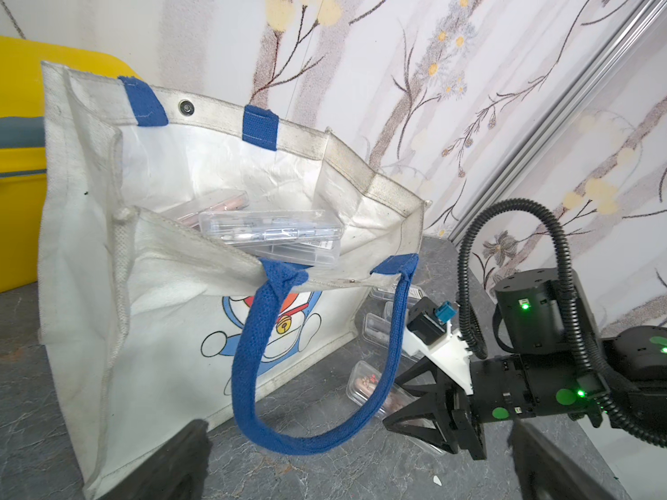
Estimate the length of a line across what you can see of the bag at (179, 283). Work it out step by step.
True size ≈ 28.2 cm
Edges: (39, 280), (407, 289)
Size in pixels = √((407 - 39)² + (289 - 280)²) = 368 px
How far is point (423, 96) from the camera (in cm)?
58.1
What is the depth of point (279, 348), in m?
0.316
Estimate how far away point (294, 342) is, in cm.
33.7
